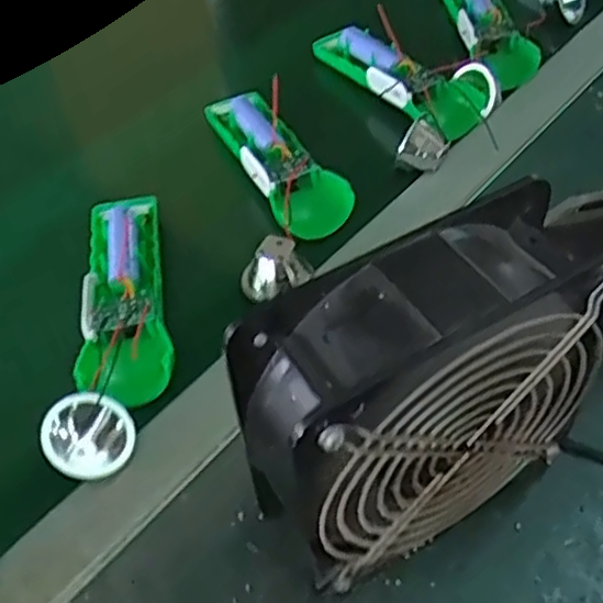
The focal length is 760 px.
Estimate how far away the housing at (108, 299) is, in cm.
44.0
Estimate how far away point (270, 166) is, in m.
0.49
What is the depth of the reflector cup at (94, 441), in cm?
37.5
